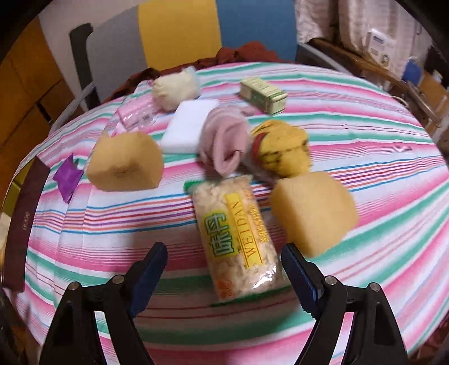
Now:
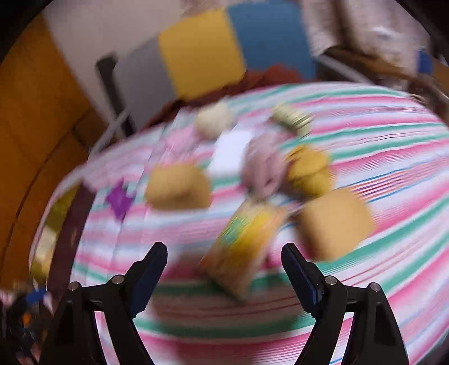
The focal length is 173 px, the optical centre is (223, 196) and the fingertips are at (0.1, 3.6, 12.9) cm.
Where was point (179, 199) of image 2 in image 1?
[124, 172]
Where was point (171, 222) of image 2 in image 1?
[116, 201]
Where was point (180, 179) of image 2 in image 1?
[126, 149]
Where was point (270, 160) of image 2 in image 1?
[234, 129]
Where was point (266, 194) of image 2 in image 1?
[225, 171]
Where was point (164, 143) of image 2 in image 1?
[119, 112]
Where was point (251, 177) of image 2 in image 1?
[210, 149]
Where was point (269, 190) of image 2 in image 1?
[230, 166]
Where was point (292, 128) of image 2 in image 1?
[263, 103]
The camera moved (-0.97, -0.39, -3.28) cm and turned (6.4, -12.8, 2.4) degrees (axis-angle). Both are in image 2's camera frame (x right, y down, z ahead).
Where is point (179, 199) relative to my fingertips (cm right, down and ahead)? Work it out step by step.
Match in image 1: (124, 172)
Lens distortion: too large to triangulate
Depth by eye: about 18.8 cm
Right of the camera = (x - centre x) * depth / focal length = (179 - 223) * 18.8 / 173 = -4.8 cm
Down from the camera = (y - centre y) * depth / focal length = (199 - 196) * 18.8 / 173 = 0.3 cm
From the fingertips = (right, down, depth) - fingertips = (-4.8, 0.3, 18.8) - (0.1, 3.6, 12.9) = (-4.9, -3.3, 5.9) cm
Between the fingers? no
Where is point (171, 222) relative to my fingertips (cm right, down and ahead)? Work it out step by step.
Match in image 1: (116, 201)
Lens distortion: too large to triangulate
Depth by eye: about 21.1 cm
Right of the camera: about -6.6 cm
Down from the camera: about 3.3 cm
From the fingertips = (right, down, depth) - fingertips = (-6.6, 3.3, 21.1) - (0.1, 3.6, 12.9) = (-6.7, -0.3, 8.2) cm
Between the fingers? no
